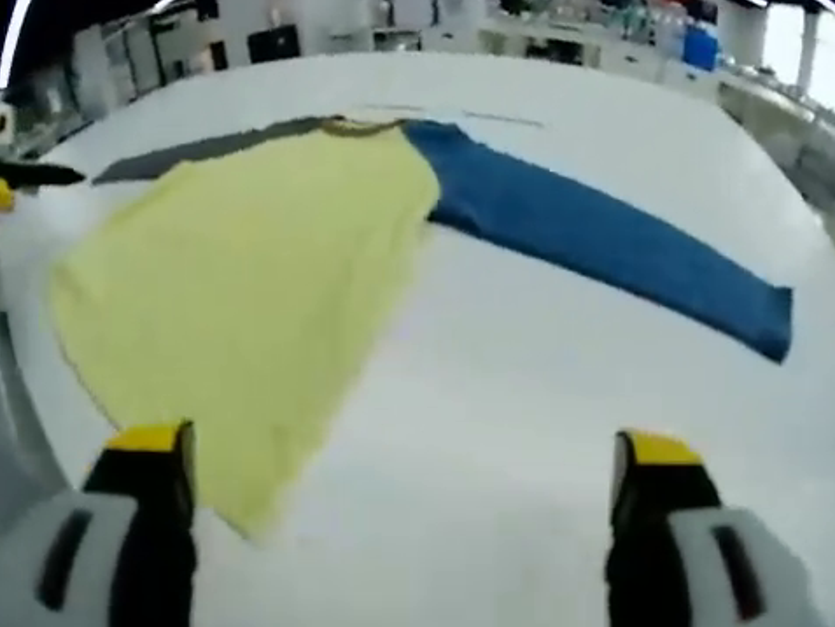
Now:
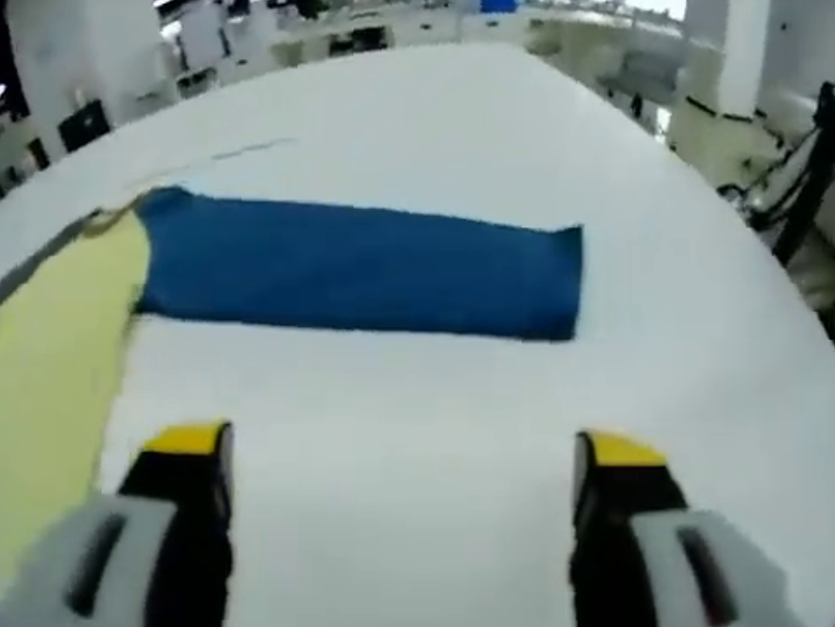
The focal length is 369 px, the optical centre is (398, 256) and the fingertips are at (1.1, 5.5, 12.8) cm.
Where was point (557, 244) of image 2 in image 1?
[774, 293]
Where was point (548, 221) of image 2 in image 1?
[767, 276]
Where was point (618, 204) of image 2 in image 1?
[813, 282]
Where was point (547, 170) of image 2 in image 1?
[763, 235]
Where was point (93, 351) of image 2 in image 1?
[354, 239]
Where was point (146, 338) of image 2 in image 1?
[435, 245]
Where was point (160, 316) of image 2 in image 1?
[455, 230]
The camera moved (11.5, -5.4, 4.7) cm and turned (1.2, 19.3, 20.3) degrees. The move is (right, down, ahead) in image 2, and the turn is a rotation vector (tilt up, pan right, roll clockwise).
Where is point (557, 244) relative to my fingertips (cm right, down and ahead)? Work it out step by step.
In image 1: (774, 293)
Lens distortion: too large to triangulate
Depth by eye: about 22.1 cm
Right of the camera: about 10.2 cm
Down from the camera: about -0.8 cm
From the fingertips = (right, down, depth) - fingertips = (10.2, -0.8, 22.1) - (1.1, 5.5, 12.8) = (9.1, -6.3, 9.3) cm
Is that point where the fingertips would close? no
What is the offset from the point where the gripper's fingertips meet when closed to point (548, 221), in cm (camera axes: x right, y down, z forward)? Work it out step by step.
In image 1: (767, 276)
Lens distortion: too large to triangulate
Depth by eye: about 24.6 cm
Right of the camera: about 10.6 cm
Down from the camera: about -2.5 cm
From the fingertips = (right, down, depth) - fingertips = (10.6, -2.5, 24.6) - (1.1, 5.5, 12.8) = (9.5, -8.0, 11.8) cm
Is that point where the fingertips would close? no
